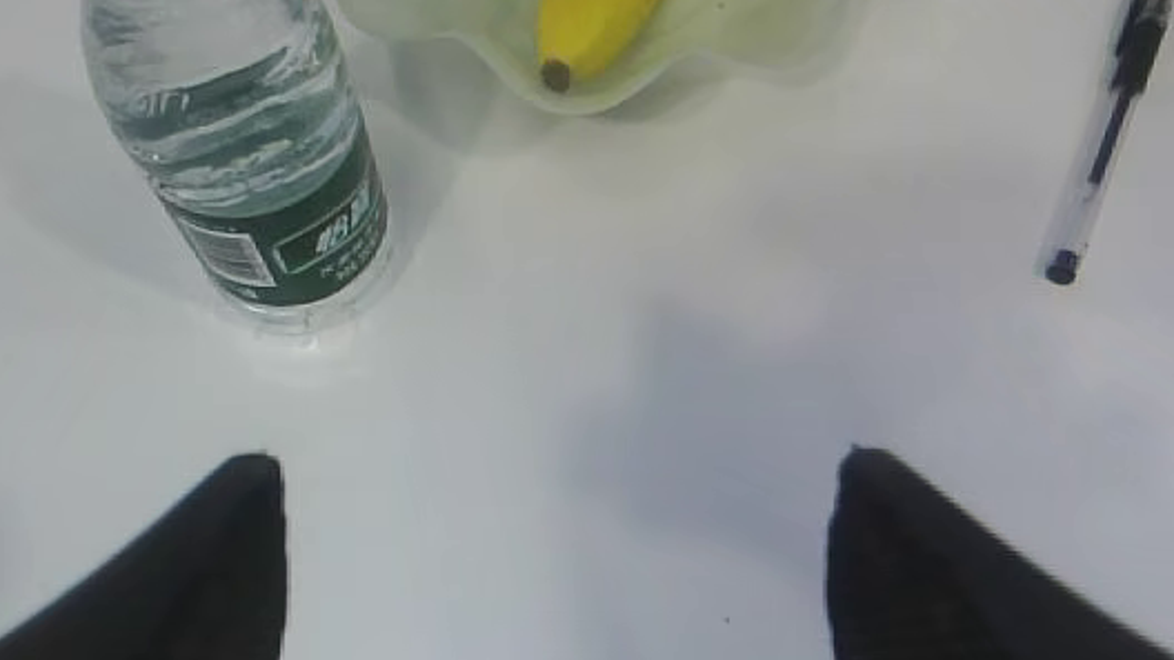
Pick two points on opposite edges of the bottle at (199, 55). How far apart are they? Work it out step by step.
Real size ≈ 5.6 cm
Edge pixels: (93, 93), (326, 10)
Size in pixels = √((326 - 93)² + (93 - 10)²) = 247 px
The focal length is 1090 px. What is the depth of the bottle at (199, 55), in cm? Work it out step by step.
Distance = focal length · real size / size in pixels = 1090 · 5.6 / 247 = 24.7 cm
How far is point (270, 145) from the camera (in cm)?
26.2
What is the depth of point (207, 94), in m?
0.245
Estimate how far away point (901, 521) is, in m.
0.099
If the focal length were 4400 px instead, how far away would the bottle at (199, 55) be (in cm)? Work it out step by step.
Distance = focal length · real size / size in pixels = 4400 · 5.6 / 247 = 99.8 cm
